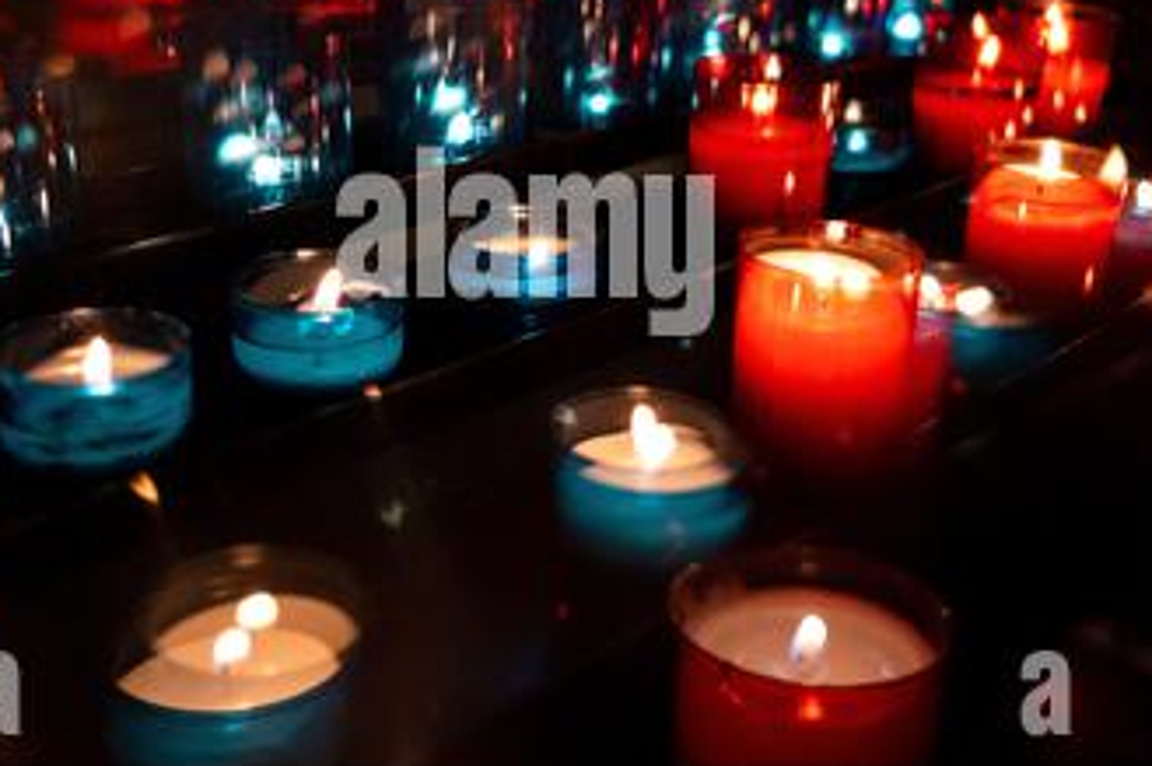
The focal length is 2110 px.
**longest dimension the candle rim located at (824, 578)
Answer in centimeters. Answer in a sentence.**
Physically, the candle rim located at (824, 578) is about 6.0 cm in length.

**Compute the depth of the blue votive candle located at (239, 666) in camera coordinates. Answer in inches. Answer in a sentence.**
The range from the camera to the blue votive candle located at (239, 666) is 16.8 in.

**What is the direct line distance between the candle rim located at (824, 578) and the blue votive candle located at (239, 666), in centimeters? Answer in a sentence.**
The real-world distance between the candle rim located at (824, 578) and the blue votive candle located at (239, 666) is approximately 12.6 cm.

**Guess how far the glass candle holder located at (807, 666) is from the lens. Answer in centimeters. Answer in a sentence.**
The glass candle holder located at (807, 666) is at a depth of 44.0 cm.

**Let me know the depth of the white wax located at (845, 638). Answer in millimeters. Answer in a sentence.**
Seen from the camera, the white wax located at (845, 638) lies at a depth of 452 mm.

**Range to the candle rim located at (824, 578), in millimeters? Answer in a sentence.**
From the viewpoint of this photo, the candle rim located at (824, 578) is 456 mm away.

